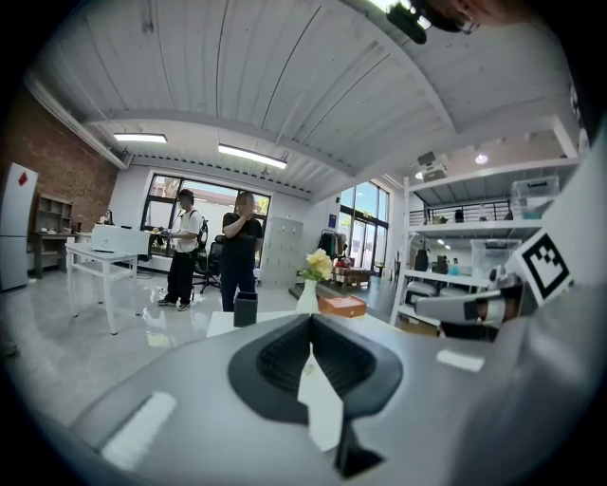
How much further from the lens than the point at (302,225) is the point at (338,225)? In m, please. Tell me briefly. -> Around 1.13 m deeper.
How far does the point at (321,163) sit from the point at (251,260)? In m, please. Tell me briefly. -> I'd say 2.04 m.
Tell me whether the point at (216,212) is closer to the camera than the point at (233,232). Reply YES or NO. -> NO
From where this photo was taken, how far away is the point at (321,163)? In m, please. Tell me briefly. -> Maybe 2.37 m.
